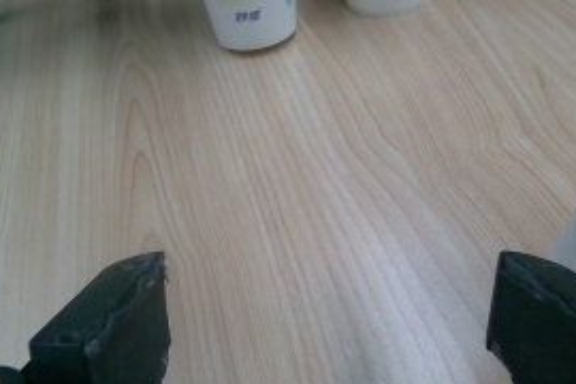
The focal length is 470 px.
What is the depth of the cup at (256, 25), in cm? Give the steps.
Actual size ≈ 5.2 cm
Opposite edges: (212, 25), (295, 25)
Size in the image = 295 - 212 = 83 px
Distance = focal length * actual size / size in the image = 470 * 5.2 / 83 = 29.4 cm
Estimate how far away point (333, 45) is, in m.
0.29
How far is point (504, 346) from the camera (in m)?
0.09
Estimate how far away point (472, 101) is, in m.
0.25
